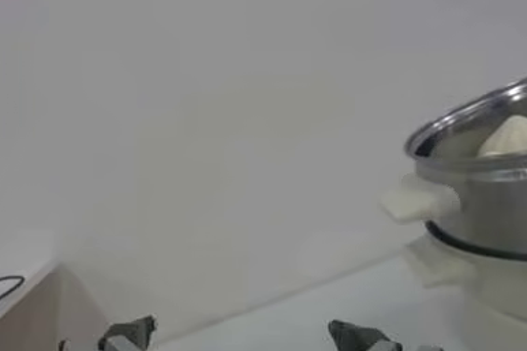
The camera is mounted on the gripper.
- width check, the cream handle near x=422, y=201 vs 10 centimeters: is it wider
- no
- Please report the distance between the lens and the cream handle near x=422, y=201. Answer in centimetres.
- 34 centimeters
